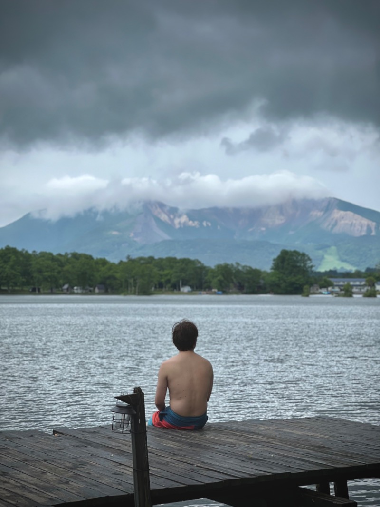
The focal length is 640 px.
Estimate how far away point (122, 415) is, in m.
6.609
